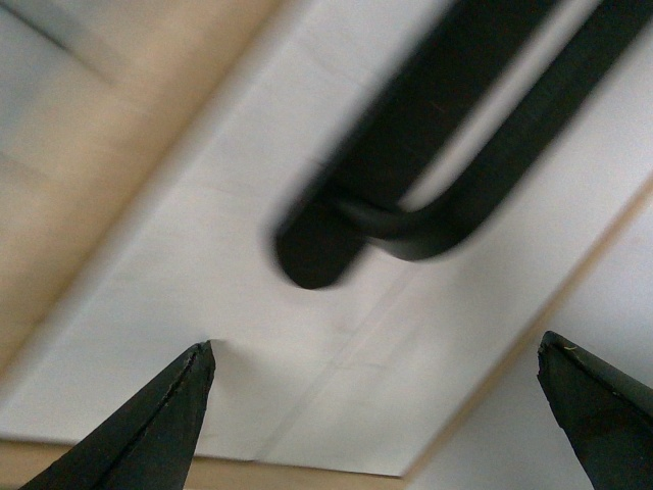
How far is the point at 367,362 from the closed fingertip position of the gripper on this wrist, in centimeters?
4.0

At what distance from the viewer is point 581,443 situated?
87 mm

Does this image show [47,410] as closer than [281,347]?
Yes

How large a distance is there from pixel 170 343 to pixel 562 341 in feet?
0.30

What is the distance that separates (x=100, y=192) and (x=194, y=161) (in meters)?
0.02

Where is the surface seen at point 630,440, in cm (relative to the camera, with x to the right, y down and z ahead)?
(5.6, 3.5, 7.4)

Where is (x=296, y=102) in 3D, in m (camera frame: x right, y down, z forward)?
(-0.006, -0.030, 0.082)

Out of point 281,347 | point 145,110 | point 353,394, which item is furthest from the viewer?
point 353,394

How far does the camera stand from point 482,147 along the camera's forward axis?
0.249ft

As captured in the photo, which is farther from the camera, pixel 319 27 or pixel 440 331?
pixel 440 331

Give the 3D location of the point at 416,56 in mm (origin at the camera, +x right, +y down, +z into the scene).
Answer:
(19, -41, 86)

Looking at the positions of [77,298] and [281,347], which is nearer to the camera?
[77,298]

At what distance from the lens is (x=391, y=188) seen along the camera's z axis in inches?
3.82

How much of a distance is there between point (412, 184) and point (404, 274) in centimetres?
3.5

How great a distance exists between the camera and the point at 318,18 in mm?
77

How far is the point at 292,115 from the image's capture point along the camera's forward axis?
3.28 inches

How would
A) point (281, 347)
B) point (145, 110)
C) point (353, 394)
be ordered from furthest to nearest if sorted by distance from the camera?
point (353, 394)
point (281, 347)
point (145, 110)

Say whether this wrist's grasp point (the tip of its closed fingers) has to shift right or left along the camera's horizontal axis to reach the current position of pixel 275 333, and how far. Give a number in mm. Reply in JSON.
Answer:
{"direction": "left", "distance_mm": 22}

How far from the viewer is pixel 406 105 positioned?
90mm

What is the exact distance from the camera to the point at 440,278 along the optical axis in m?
0.14

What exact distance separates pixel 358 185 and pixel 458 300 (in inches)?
3.02

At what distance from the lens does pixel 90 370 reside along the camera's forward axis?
0.09m

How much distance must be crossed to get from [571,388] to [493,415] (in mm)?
133

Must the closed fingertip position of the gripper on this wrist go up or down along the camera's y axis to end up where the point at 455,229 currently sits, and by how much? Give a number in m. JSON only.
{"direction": "up", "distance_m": 0.025}

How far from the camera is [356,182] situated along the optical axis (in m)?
0.09

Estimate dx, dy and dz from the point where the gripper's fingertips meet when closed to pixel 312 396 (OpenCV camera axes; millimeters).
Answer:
(-13, 25, 28)

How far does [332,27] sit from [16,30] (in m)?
0.32
